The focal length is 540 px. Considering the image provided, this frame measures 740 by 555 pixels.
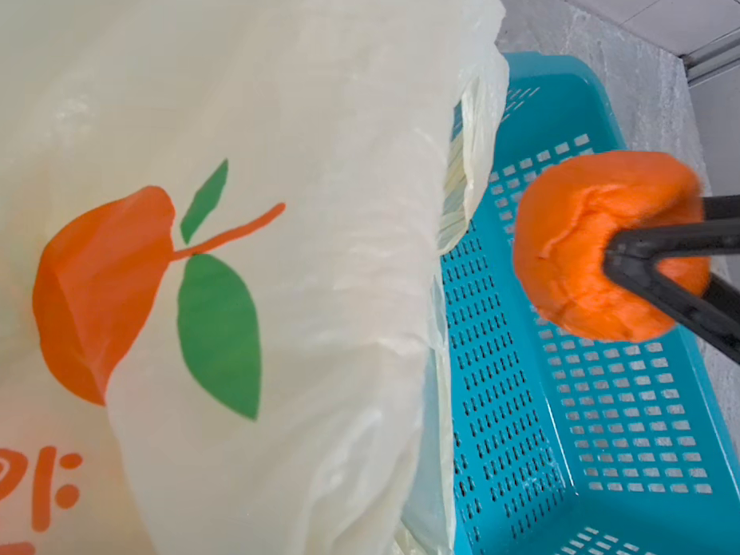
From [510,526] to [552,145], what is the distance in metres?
0.286

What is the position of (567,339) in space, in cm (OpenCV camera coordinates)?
(15.4, 4.7, 48.2)

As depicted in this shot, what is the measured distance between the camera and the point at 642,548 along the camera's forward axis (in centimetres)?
45.0

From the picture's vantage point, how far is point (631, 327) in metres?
0.253

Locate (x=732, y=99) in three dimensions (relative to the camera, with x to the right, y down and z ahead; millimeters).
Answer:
(465, -224, 814)

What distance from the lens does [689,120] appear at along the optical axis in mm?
798

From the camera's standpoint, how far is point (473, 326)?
45.7 cm

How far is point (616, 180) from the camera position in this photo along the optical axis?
0.773 feet

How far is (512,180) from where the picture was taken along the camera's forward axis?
50.5cm

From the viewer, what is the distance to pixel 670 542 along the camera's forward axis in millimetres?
451

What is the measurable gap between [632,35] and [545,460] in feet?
1.789

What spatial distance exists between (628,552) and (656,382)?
0.118m

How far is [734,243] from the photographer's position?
0.226 meters

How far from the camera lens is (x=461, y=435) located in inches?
16.70

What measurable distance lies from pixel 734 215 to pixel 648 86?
59.2cm

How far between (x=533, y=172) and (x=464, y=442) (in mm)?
223

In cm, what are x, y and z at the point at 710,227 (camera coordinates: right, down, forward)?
(12.2, -1.8, 22.7)
